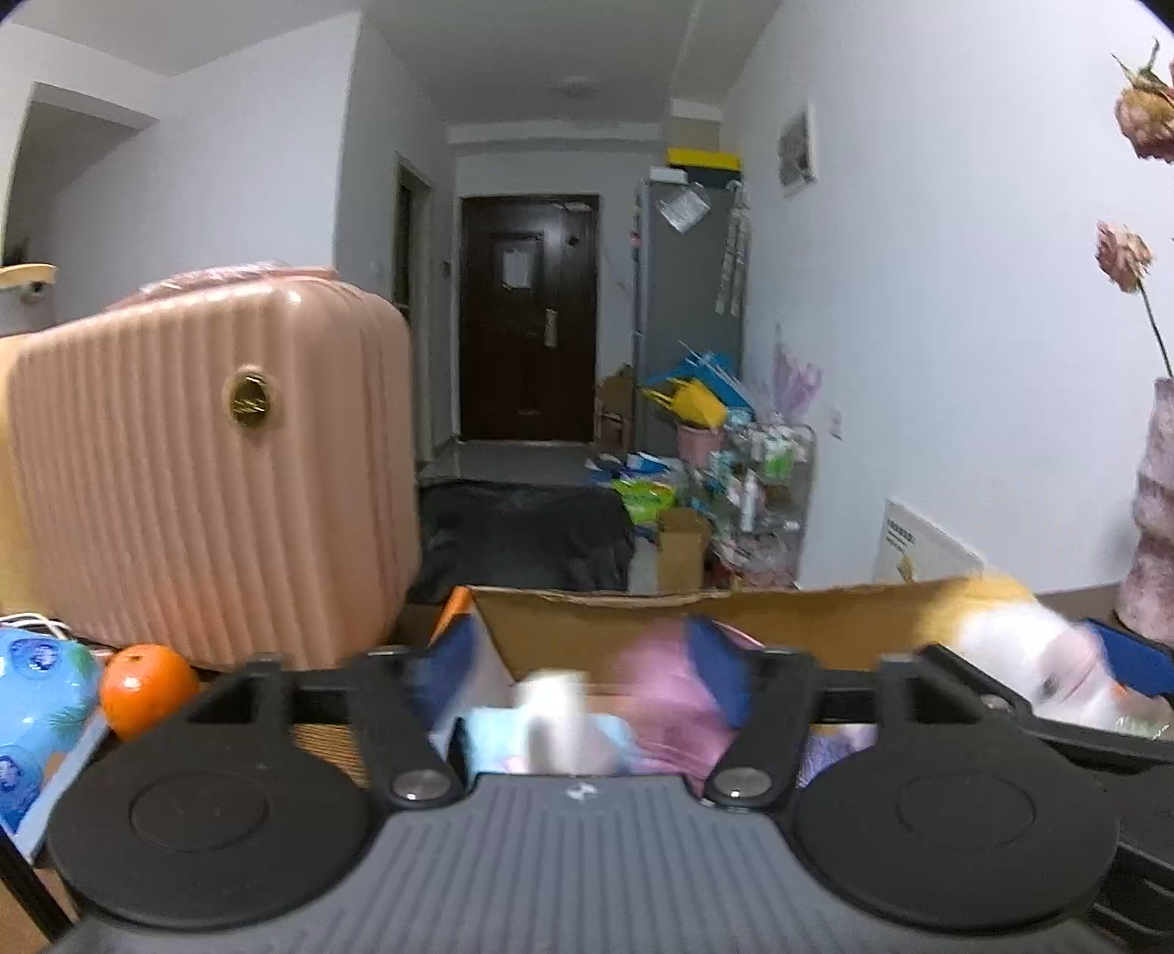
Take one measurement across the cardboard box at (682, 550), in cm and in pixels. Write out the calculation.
True size: about 17.9 cm
Endpoints: (658, 550), (706, 550)
Size in pixels = 706 - 658 = 48 px
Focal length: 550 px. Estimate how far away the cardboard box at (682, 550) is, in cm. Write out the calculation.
Distance = focal length * true size / size in pixels = 550 * 17.9 / 48 = 205.1 cm
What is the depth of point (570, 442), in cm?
472.3
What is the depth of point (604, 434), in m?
4.487
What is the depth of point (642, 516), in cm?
237.1
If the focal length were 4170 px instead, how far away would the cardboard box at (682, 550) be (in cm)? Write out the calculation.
Distance = focal length * true size / size in pixels = 4170 * 17.9 / 48 = 1555.1 cm
